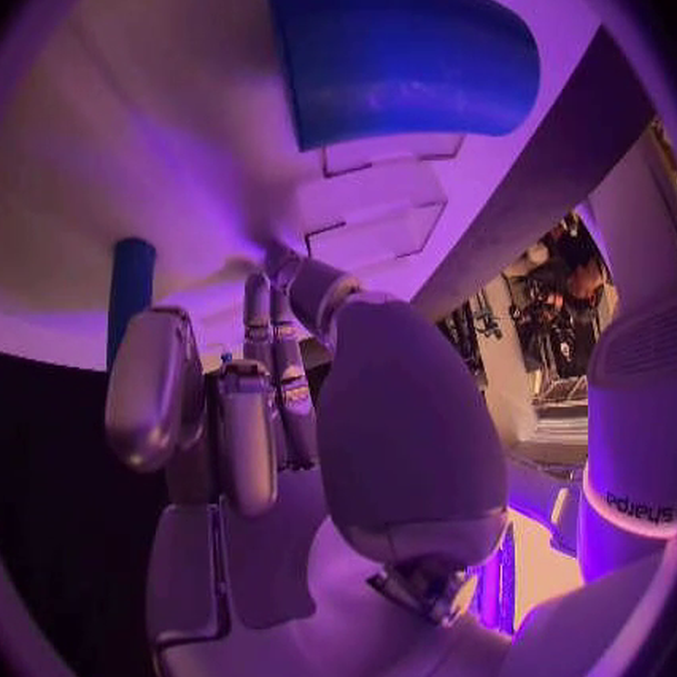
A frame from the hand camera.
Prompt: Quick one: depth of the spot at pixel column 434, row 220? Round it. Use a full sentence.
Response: The spot at pixel column 434, row 220 has a depth from the camera of 4 inches.

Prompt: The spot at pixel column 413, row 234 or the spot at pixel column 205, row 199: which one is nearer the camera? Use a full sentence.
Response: The nearer to the camera, of the spot at pixel column 413, row 234 and the spot at pixel column 205, row 199, is the spot at pixel column 205, row 199.

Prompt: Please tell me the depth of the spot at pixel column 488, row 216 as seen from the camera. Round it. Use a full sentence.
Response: The estimated depth of the spot at pixel column 488, row 216 from the camera is 6 inches.

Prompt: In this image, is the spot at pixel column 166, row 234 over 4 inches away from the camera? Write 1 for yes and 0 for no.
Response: 0

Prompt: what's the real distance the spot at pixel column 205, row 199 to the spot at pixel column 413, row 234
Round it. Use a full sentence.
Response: The Euclidean distance from the spot at pixel column 205, row 199 to the spot at pixel column 413, row 234 measures 4 inches.

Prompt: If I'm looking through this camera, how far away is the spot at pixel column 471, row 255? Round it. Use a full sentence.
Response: The depth of the spot at pixel column 471, row 255 is 9 inches.

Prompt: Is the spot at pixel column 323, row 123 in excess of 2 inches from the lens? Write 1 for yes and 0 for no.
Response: 0

